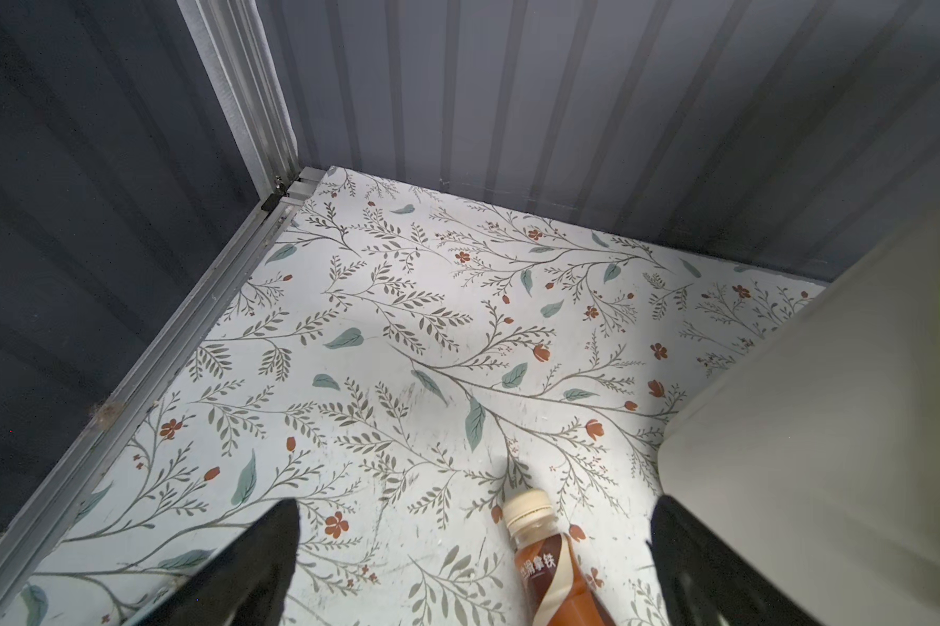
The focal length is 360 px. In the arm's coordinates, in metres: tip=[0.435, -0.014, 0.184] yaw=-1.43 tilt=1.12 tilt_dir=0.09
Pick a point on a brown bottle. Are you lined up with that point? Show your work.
Brown bottle: at (547, 573)
Spot straight below the gripper: (442, 572)
Gap right in the picture ≈ 0.059 m
Gap up in the picture ≈ -0.003 m
Picture right, in the arm's axes = (cos(yaw), sin(yaw)) = (cos(-1.43), sin(-1.43)) = (0.140, -0.990)
Picture up, in the arm's axes = (-sin(yaw), cos(yaw)) = (0.990, 0.140)
Move = gap right × picture right + gap up × picture up = 0.059 × (0.140, -0.990) + (-0.003) × (0.990, 0.140) = (0.005, -0.059) m
Goal = tip + move = (0.435, -0.014) + (0.005, -0.059) = (0.440, -0.073) m
Length of the move = √(0.005² + (-0.059)²) = 0.059 m
Lined up (within 0.02 m)? 0.059 ≥ 0.02, so no
